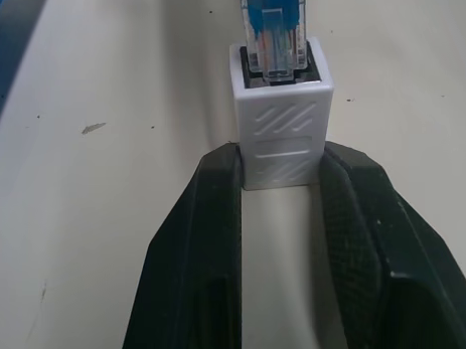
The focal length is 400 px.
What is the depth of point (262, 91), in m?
0.082
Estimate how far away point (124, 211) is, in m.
0.100
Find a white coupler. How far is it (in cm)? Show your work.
Pixel: (283, 118)
Endpoints: (237, 118), (329, 109)
Size in pixels = √((329 − 237)² + (118 − 109)²) = 92 px
Physical size ≈ 2.0 cm
Distance = focal length × physical size / size in pixels = 400 × 2.0 / 92 = 8.7 cm
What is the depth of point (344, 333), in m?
0.073
